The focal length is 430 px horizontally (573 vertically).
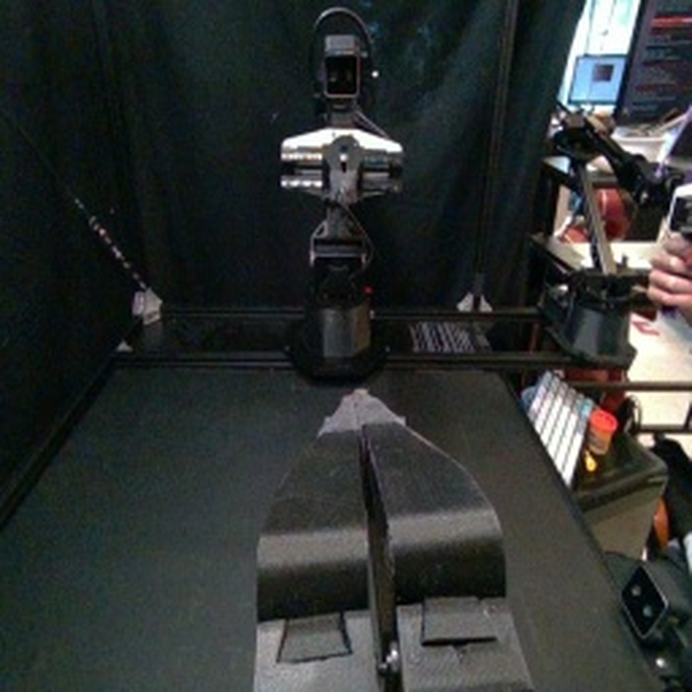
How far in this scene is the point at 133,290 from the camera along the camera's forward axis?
3.178ft

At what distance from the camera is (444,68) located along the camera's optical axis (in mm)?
906

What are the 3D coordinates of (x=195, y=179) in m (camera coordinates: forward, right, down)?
(0.967, -0.343, -0.294)

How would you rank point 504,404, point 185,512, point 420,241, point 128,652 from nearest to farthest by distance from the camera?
1. point 128,652
2. point 185,512
3. point 504,404
4. point 420,241

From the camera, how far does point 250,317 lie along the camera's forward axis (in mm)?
978

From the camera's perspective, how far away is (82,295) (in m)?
0.79

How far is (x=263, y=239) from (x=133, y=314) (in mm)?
323

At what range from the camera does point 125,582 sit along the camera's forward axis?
48.6 cm

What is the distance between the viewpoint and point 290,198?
991mm

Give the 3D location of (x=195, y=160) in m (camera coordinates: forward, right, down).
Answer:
(0.954, -0.338, -0.323)

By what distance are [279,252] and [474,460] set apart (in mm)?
608

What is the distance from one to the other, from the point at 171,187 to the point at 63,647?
0.75m

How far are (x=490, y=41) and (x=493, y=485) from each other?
68.0 cm

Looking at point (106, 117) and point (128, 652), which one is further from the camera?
point (106, 117)

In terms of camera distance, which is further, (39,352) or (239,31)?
(239,31)

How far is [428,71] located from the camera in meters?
0.91

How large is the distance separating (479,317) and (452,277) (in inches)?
4.20

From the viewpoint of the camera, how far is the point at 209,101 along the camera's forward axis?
3.004 feet

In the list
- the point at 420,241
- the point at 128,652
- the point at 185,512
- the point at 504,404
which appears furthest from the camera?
the point at 420,241

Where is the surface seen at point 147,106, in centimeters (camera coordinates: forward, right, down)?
(91.0, -43.0, -39.7)

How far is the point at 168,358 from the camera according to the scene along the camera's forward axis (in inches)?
32.72

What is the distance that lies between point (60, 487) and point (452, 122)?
34.79 inches

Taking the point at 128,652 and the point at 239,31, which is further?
the point at 239,31
